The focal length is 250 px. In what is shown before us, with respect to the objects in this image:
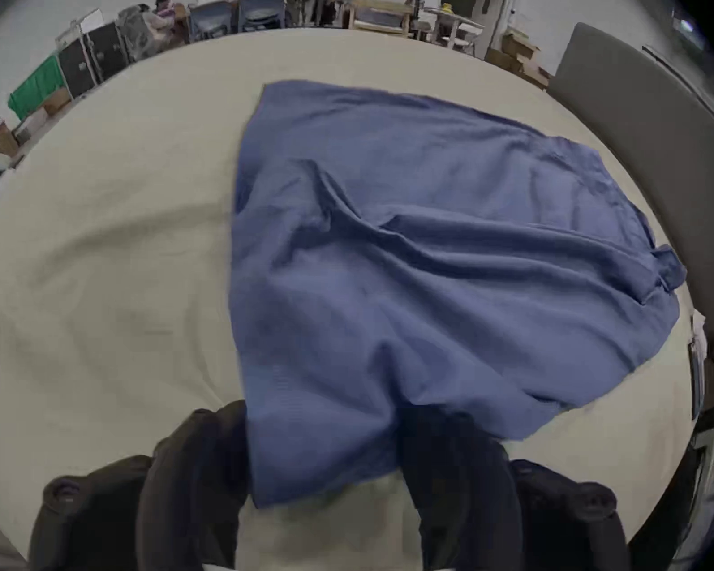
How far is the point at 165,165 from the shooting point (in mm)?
167

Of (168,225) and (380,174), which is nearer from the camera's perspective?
(168,225)

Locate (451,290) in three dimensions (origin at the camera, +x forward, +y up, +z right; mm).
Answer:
(188, -3, 73)

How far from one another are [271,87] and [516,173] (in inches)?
12.09

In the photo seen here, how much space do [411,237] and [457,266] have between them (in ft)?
0.144

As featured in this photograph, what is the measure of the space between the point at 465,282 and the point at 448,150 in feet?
0.463

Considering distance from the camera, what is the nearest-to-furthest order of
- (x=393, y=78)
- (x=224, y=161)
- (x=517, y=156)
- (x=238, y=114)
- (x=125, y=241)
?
(x=125, y=241) → (x=224, y=161) → (x=238, y=114) → (x=517, y=156) → (x=393, y=78)

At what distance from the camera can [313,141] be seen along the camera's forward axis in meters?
0.206

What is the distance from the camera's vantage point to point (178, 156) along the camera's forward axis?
0.569 feet

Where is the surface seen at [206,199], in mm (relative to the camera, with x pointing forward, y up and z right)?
(160, 65, -110)

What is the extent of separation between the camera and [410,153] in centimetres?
21.8

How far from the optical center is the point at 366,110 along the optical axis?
23.7 cm

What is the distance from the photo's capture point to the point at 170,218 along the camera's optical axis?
0.148 metres

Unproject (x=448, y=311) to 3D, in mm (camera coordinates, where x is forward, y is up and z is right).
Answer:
(184, -19, 69)

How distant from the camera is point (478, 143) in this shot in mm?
248

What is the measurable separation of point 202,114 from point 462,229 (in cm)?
30.4

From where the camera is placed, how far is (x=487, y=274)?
0.201m

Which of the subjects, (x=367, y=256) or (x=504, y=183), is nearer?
(x=367, y=256)

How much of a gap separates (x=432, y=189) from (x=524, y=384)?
7.37 inches

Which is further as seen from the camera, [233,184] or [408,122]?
[408,122]

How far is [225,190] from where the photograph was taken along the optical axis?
0.549 feet

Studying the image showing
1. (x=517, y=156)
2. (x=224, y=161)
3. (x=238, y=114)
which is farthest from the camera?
(x=517, y=156)

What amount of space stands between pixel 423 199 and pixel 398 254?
60 millimetres
